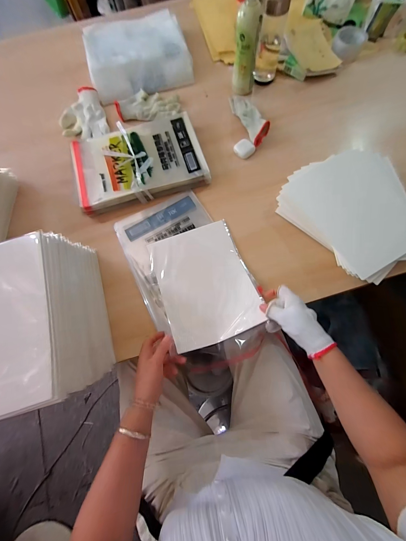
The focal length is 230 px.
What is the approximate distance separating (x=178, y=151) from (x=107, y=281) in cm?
38.0

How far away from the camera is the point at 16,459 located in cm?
114.6

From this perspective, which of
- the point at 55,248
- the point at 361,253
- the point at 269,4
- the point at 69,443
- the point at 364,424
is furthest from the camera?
the point at 69,443

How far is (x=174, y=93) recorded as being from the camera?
70.6cm

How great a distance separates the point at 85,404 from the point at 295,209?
133.8cm

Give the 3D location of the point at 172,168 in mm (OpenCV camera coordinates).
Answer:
(-79, -262, 585)

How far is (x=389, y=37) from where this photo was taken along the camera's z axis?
2.438 ft

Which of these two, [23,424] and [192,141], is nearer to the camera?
[192,141]

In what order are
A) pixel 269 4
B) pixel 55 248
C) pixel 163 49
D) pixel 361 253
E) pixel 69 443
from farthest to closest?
1. pixel 69 443
2. pixel 163 49
3. pixel 269 4
4. pixel 361 253
5. pixel 55 248

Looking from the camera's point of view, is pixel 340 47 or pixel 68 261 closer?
pixel 68 261

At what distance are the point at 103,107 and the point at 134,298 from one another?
1.992 ft

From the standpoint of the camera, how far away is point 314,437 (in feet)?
1.45

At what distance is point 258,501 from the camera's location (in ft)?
0.88

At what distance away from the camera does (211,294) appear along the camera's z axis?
502 millimetres

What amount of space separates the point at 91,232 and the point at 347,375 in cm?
60.8

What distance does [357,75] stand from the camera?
72.2cm

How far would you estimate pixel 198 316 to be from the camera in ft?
1.58

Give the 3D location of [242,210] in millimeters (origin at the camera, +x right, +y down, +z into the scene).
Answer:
(100, -153, 580)

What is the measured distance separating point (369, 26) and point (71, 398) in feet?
6.32

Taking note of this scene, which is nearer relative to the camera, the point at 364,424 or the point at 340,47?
the point at 364,424

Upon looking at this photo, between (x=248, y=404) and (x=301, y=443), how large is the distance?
121mm

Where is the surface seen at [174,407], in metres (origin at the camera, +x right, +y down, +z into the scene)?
(-0.066, 0.313, 0.519)

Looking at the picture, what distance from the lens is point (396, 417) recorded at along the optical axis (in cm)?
31.9
